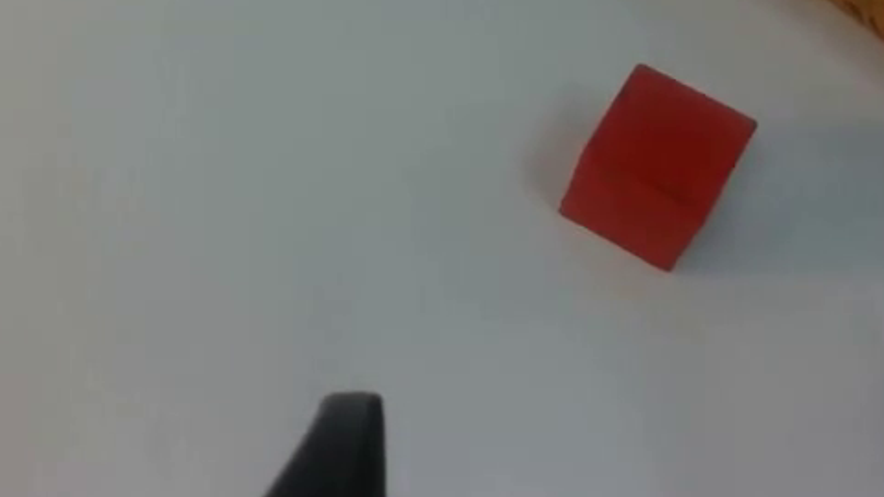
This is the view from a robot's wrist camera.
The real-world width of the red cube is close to 48mm.
